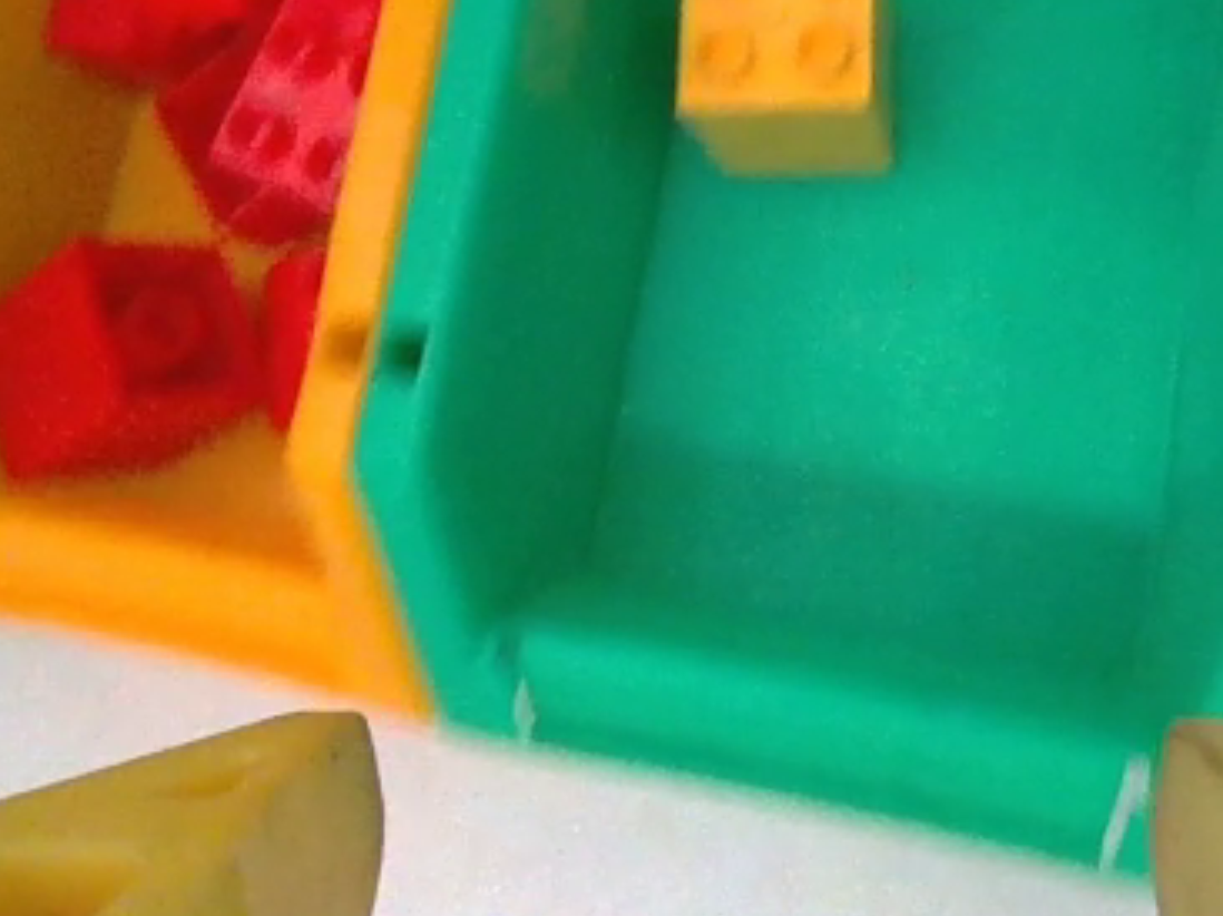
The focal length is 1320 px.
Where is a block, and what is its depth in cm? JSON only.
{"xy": [780, 91], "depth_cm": 20.9}
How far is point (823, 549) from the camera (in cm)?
23.4
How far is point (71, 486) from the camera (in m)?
0.245
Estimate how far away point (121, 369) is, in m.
0.226
